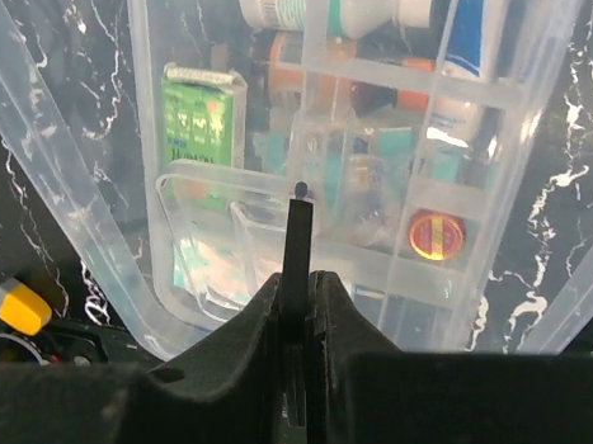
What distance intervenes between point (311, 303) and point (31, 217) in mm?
424

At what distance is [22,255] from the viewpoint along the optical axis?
0.49m

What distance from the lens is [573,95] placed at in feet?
0.90

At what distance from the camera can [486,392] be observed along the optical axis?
0.03 m

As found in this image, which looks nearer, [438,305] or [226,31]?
[438,305]

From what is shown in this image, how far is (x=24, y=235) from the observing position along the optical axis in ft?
1.57

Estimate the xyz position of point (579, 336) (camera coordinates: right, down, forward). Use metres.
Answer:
(0.206, 0.084, 0.348)

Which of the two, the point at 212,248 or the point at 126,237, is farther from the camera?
the point at 126,237

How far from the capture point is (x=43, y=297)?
0.52 metres

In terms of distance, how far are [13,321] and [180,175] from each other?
38.6 cm

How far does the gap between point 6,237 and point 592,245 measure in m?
0.50

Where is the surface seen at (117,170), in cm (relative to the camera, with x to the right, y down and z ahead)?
(-14.2, -4.1, 40.6)

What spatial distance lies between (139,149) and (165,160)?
172 mm

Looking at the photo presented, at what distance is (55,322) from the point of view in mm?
533

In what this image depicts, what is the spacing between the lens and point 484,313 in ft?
1.19

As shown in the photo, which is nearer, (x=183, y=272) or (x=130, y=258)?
(x=183, y=272)

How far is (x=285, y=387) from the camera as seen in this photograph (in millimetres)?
123

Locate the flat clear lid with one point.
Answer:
[60, 207]
